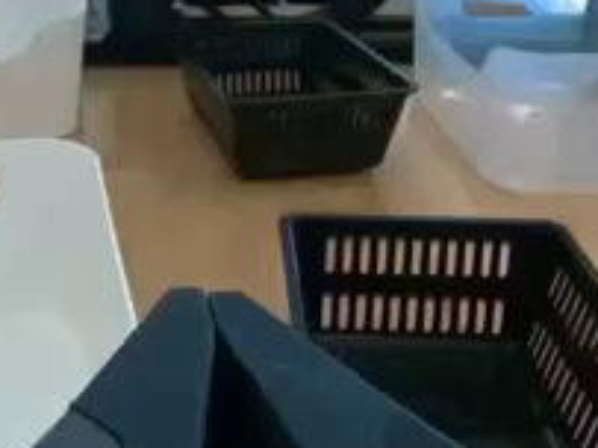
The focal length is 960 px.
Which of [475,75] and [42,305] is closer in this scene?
[42,305]

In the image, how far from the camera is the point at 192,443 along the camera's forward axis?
7.1 cm

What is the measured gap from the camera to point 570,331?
1.278 ft

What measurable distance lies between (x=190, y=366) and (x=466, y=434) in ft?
0.96

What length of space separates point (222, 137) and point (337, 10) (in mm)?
229

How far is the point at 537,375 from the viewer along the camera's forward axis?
40.0 cm

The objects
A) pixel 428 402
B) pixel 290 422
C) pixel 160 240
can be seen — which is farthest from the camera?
pixel 160 240

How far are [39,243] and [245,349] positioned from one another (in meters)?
0.32

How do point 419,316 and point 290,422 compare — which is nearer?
point 290,422

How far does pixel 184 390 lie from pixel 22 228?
0.33 m

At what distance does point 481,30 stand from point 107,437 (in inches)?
23.88

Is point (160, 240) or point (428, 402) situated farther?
point (160, 240)

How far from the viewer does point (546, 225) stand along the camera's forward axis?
0.40 meters

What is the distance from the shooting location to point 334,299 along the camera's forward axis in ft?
1.39

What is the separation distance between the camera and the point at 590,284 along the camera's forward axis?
378 mm

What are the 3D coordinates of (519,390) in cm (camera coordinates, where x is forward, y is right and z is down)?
(39.1, 8.1, 6.3)

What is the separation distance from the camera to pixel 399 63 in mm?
738

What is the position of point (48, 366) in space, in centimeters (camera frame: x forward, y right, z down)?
(37.8, -10.2, 5.8)

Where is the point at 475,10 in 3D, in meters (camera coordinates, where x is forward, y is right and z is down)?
(0.706, 0.121, -0.152)

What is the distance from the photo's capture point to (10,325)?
0.40 metres

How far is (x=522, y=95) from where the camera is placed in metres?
0.54

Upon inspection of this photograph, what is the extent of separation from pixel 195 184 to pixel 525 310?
202 mm

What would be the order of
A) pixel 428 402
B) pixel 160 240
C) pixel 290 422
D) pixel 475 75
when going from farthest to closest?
pixel 475 75 > pixel 160 240 > pixel 428 402 > pixel 290 422
